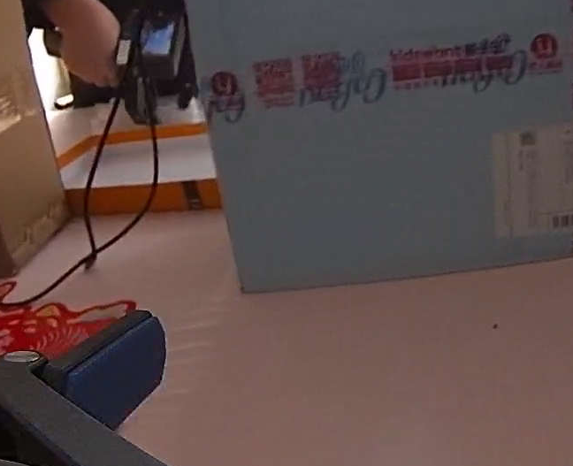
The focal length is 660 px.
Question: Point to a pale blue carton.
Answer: x=522, y=68

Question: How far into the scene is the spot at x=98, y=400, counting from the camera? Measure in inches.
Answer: 4.5 inches

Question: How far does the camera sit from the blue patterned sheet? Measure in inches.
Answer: blue patterned sheet not found

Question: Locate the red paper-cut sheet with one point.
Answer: x=18, y=329

